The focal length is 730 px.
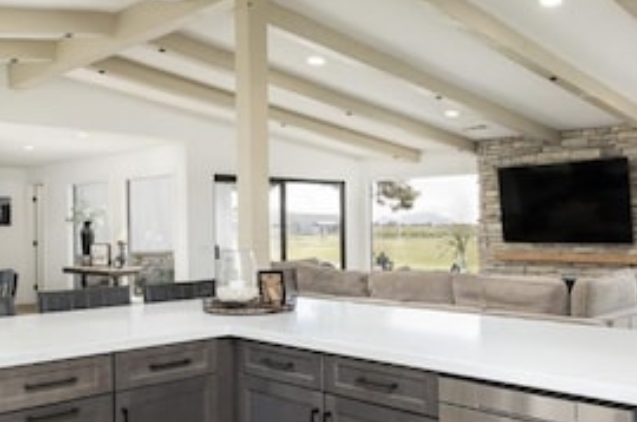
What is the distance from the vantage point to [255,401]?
2940 mm

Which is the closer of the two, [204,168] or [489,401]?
[489,401]

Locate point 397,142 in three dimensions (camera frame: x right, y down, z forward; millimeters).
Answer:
(1192, -994, 10676)

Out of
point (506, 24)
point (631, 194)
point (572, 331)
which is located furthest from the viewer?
point (631, 194)

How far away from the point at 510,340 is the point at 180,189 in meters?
7.60

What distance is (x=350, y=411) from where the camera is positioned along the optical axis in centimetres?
252

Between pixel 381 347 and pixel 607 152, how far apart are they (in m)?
6.97

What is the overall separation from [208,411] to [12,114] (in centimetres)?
601

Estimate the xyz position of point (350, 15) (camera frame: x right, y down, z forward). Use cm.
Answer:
(27, -155, 583)

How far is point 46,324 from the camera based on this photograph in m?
3.11

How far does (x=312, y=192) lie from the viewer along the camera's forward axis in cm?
1128

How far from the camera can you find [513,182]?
9098 mm

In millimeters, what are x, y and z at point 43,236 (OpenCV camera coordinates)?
(-4578, 457, 12642)

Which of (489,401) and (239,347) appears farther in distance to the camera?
(239,347)

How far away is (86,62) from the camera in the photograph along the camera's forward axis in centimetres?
665

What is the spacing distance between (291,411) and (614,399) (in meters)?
1.34

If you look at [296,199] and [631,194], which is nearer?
[631,194]

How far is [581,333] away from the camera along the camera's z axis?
264cm

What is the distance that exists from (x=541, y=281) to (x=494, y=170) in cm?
531

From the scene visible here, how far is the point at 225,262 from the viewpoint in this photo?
354cm

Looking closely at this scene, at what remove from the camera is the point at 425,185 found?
436 inches

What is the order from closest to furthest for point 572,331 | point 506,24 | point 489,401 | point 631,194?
point 489,401 → point 572,331 → point 506,24 → point 631,194

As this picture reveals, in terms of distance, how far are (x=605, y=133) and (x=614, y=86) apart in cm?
172
